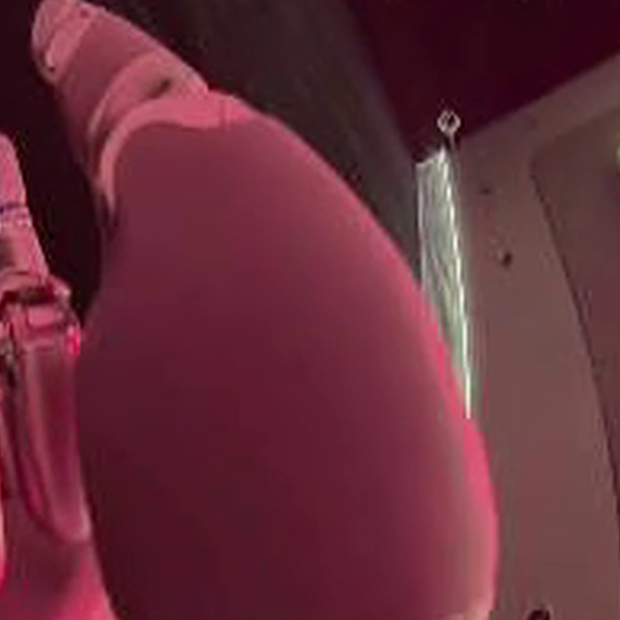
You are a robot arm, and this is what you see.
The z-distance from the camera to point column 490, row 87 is 8.8 feet.
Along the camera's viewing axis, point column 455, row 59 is 8.5 feet out.
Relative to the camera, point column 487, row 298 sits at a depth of 7.7 feet.
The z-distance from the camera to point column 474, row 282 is 7.9 feet.
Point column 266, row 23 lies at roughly 4.4 feet from the camera.
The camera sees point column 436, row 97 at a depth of 9.0 feet.
